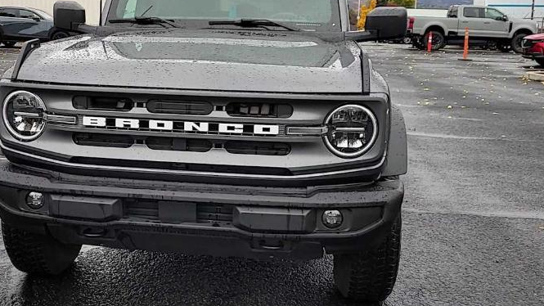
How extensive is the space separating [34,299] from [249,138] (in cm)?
154

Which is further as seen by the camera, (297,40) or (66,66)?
(297,40)

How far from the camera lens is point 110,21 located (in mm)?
4077

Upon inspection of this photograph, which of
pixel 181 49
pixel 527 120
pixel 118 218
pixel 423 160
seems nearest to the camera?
pixel 118 218

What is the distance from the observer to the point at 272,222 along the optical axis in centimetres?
252

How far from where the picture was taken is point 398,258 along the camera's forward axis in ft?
10.2

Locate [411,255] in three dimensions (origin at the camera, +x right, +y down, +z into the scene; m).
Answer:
(0.89, 0.66, 4.18)

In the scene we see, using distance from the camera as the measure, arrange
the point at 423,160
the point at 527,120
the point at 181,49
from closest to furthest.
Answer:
the point at 181,49
the point at 423,160
the point at 527,120

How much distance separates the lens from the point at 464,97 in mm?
12998

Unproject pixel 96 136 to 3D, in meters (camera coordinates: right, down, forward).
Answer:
(-0.76, -0.07, 2.69)

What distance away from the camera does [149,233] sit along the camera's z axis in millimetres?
2592

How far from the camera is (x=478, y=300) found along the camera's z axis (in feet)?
11.7

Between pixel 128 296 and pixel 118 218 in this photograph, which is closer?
pixel 118 218

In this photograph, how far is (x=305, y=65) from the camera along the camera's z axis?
2805 millimetres

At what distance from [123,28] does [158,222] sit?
1.79 meters

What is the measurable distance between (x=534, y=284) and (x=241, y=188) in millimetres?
2130

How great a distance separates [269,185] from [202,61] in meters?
0.63

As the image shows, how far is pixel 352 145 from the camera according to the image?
2667mm

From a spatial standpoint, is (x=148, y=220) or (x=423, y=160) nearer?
(x=148, y=220)

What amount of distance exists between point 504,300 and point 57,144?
250 centimetres

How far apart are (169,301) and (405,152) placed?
1427 mm

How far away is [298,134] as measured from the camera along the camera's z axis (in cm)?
261

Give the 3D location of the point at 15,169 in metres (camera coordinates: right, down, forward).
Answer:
(-1.15, 0.08, 2.75)
